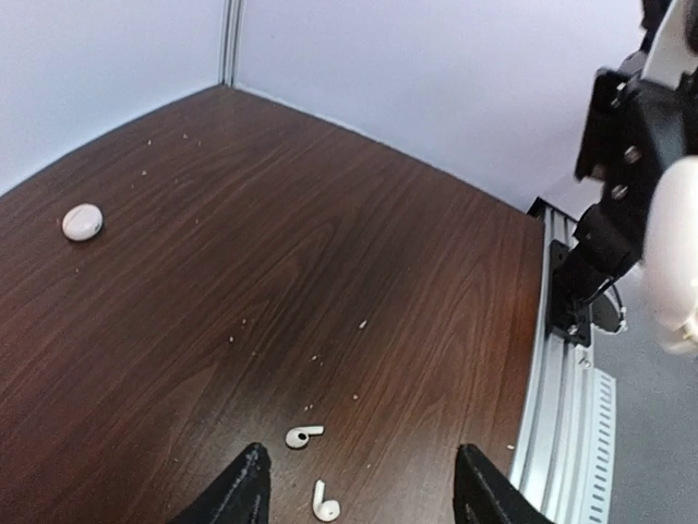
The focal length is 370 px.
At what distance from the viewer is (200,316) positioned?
1.034ft

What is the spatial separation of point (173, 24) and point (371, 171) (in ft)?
1.535

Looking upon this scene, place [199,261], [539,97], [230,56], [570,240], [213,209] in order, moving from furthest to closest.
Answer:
[230,56] → [570,240] → [539,97] → [213,209] → [199,261]

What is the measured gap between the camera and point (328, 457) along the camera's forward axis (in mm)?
258

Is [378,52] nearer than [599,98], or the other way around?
[599,98]

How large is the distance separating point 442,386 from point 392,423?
63 mm

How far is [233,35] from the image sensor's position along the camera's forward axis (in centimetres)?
64.8

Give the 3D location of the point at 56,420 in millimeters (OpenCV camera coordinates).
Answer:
(-245, 119, 211)

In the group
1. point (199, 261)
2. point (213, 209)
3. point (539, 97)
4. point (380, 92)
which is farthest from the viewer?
point (380, 92)

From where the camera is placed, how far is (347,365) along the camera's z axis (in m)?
0.319

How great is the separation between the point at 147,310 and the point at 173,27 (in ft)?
1.793

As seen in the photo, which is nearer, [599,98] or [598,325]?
[599,98]

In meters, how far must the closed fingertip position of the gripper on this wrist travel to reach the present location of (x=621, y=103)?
0.176

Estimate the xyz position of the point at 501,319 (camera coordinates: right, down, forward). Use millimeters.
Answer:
(163, 53, 398)

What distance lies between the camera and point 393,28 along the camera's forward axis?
53.7cm

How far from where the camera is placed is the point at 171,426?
0.797ft

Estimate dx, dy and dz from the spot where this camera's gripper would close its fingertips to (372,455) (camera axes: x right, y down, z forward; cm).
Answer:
(1.0, 9.1, 17.4)

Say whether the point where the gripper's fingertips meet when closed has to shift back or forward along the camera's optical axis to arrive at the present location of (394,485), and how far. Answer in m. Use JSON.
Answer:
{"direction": "forward", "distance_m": 0.161}

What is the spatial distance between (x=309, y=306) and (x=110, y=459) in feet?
0.745

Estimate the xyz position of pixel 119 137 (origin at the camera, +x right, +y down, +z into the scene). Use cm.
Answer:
(-38.7, -22.0, 48.0)

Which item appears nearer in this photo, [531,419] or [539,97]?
[531,419]

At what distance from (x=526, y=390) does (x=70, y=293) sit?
474 mm

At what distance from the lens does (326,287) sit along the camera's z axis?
1.223 feet

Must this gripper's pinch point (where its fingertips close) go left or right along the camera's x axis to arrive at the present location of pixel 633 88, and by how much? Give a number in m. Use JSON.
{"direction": "right", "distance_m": 0.118}

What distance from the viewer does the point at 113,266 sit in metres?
0.324

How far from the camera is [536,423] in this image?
31.4cm

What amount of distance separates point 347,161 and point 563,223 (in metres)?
0.399
